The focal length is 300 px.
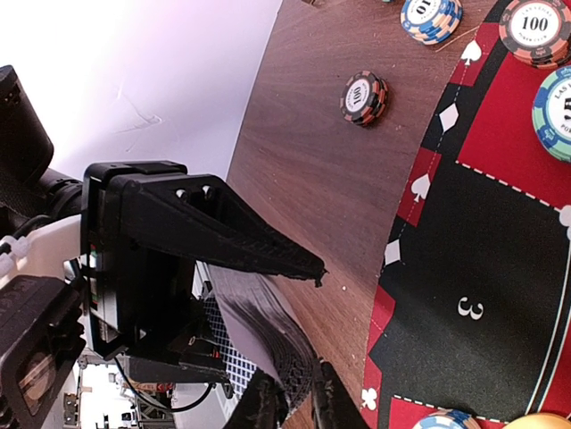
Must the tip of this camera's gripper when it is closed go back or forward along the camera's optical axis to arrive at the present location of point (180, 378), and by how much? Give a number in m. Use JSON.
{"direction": "forward", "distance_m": 0.027}

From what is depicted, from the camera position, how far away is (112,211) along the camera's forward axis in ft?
0.339

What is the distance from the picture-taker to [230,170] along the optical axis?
470 mm

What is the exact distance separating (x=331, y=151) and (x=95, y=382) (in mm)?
4070

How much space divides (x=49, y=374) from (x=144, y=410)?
377.0 cm

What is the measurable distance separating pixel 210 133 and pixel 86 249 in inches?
16.84

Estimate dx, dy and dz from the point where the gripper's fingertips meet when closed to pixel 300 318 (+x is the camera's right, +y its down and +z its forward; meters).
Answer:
(0.007, 0.035, 0.153)

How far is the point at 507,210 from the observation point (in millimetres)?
112

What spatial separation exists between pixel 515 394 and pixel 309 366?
95mm

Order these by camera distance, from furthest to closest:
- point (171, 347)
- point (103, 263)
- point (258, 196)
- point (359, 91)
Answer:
point (258, 196) > point (359, 91) > point (171, 347) > point (103, 263)

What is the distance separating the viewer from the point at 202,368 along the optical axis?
118 mm

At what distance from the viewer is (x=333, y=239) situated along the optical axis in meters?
0.226

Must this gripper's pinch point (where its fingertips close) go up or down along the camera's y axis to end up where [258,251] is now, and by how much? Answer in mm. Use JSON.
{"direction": "up", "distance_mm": 40}

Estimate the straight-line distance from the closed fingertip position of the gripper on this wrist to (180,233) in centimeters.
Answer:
6.4

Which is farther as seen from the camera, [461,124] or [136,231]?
[461,124]

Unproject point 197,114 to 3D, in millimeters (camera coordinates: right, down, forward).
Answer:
(-158, -166, 485)

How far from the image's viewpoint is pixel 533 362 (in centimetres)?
8.7

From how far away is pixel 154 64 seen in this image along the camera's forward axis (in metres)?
0.423

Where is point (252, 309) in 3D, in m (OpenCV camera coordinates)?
(-0.012, 0.031, 0.092)

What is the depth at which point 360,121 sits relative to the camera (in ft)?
0.675

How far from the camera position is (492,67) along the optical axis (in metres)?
0.120

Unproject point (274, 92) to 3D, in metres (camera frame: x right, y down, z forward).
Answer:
(-0.020, -0.152, 0.367)

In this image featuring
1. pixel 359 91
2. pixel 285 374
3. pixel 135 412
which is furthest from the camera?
pixel 135 412

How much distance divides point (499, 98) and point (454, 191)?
2.12 inches

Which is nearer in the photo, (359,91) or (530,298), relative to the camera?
(530,298)

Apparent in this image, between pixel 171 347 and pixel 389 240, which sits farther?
pixel 389 240

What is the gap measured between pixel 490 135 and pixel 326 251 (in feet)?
0.476
